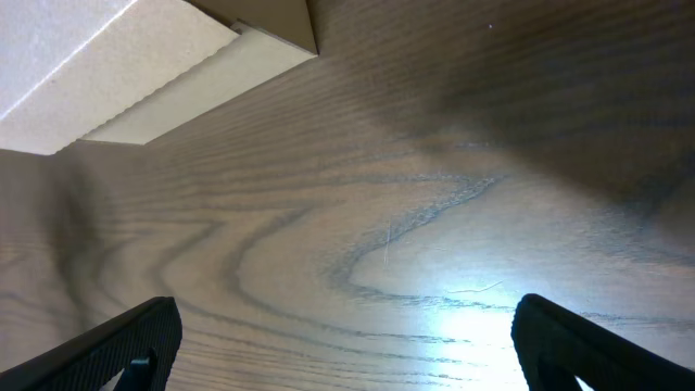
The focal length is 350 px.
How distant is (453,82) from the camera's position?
172 millimetres

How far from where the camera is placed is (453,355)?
0.589 feet

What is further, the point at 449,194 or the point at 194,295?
the point at 194,295

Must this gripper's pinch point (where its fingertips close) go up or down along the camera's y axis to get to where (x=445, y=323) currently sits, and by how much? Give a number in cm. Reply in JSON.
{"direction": "down", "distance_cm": 3.2}

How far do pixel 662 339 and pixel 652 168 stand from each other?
2.62 inches

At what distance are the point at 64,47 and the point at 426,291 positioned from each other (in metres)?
0.205

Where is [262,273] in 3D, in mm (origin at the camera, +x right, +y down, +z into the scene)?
(-57, 55, 244)

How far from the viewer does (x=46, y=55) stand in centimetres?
16.2

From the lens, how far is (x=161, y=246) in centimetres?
30.3

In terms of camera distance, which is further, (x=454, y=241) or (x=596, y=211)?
(x=454, y=241)

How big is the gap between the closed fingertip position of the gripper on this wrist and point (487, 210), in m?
0.103

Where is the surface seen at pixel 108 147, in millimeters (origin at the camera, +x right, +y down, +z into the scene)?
(-230, -46, 340)

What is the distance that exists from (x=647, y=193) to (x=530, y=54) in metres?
0.074

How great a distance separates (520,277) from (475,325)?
0.033 m

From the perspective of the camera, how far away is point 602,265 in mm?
145

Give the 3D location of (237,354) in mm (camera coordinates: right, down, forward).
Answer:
(-80, 120, 262)

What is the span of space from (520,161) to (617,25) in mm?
63

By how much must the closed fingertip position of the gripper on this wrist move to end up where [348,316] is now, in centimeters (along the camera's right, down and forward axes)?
(0.2, 3.8, 11.6)

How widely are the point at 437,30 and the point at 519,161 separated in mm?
76

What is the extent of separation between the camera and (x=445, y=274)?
7.05 inches

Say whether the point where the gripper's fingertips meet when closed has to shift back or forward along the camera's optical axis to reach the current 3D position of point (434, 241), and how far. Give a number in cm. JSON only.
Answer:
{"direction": "forward", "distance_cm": 8.6}

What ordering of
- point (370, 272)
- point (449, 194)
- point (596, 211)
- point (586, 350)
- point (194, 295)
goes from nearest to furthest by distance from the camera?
1. point (586, 350)
2. point (596, 211)
3. point (449, 194)
4. point (370, 272)
5. point (194, 295)

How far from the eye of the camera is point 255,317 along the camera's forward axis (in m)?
0.250

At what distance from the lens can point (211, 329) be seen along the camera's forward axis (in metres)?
0.276

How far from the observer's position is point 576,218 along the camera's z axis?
0.487 feet

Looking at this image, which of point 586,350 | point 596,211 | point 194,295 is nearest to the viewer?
point 586,350

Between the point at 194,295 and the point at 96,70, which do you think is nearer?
the point at 96,70
